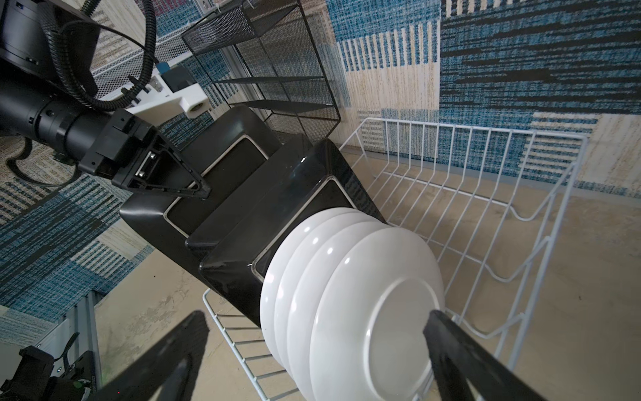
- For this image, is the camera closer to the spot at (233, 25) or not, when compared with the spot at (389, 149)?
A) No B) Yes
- B
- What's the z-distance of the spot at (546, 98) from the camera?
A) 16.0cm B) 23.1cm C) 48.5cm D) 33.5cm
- D
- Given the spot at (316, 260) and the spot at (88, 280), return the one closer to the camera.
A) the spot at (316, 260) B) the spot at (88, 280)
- A
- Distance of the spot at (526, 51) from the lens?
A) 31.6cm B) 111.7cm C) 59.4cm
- A
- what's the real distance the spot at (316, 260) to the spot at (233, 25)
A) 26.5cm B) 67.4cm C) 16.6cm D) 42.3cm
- D
